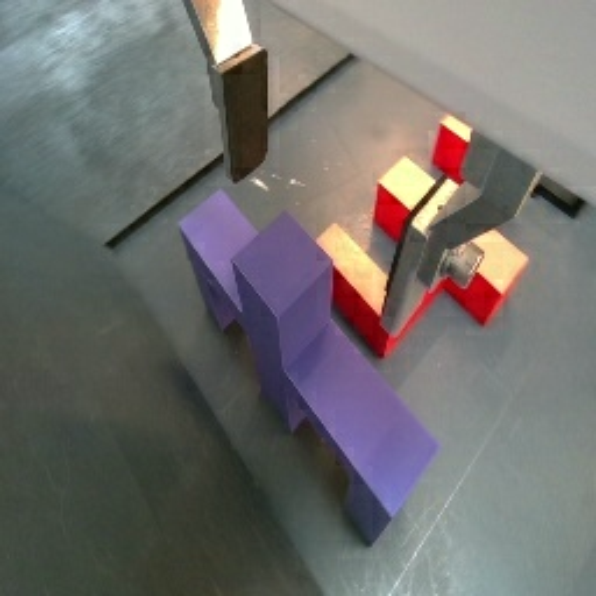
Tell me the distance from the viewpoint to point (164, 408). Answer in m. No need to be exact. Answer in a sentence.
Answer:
The distance from the camera to point (164, 408) comes out to 0.20 m.
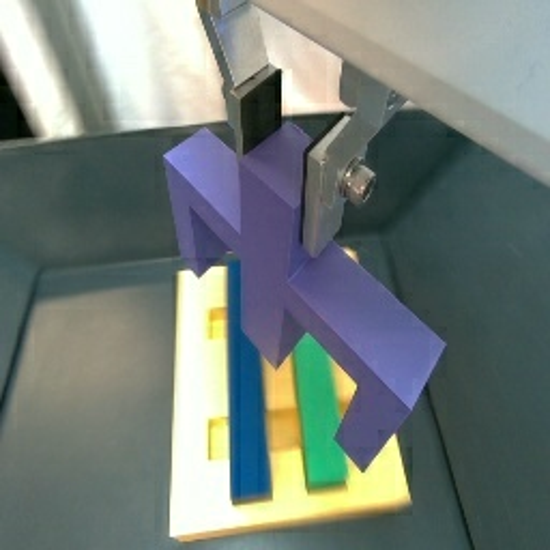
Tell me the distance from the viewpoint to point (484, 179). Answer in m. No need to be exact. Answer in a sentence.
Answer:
The distance from the camera to point (484, 179) comes out to 0.42 m.
